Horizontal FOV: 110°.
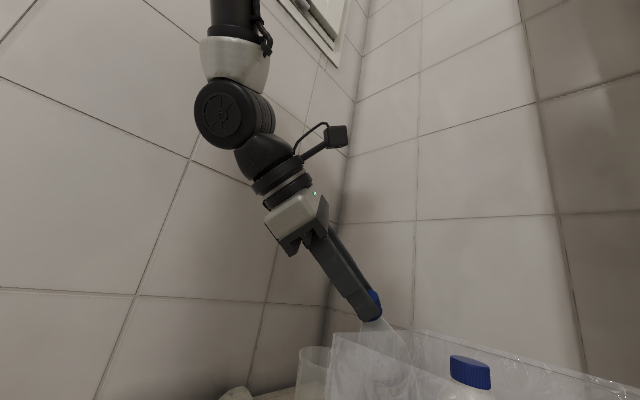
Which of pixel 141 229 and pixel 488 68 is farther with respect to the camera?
pixel 488 68

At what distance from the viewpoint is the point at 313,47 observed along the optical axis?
62.3 cm

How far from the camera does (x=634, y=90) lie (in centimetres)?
32.0

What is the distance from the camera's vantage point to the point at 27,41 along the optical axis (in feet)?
0.847

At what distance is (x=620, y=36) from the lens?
0.351 metres

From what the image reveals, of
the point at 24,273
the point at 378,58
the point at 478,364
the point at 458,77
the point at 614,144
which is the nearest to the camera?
the point at 478,364

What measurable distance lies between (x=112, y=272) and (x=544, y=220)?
1.972 ft

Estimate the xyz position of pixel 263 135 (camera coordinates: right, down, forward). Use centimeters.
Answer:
(-6.0, -6.8, 24.0)

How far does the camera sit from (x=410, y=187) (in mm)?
506

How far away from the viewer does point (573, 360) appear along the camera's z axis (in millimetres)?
277

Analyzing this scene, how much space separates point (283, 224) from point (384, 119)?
52.7 cm

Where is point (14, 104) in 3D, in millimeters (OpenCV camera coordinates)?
(-331, -104, 247)

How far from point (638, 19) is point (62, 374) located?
0.899 metres

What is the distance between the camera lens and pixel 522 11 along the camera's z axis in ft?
1.545

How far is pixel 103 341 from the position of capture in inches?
10.84

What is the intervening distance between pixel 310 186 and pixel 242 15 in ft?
0.594

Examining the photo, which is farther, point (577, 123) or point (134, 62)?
point (577, 123)

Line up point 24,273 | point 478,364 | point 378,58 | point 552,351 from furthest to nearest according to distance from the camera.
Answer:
point 378,58, point 552,351, point 24,273, point 478,364

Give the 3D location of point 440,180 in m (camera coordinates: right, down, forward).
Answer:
(0.246, -0.040, 0.465)

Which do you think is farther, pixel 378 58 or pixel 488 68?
pixel 378 58

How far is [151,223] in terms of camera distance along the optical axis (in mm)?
322

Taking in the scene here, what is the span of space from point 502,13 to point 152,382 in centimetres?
92.4

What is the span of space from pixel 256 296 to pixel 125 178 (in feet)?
0.916
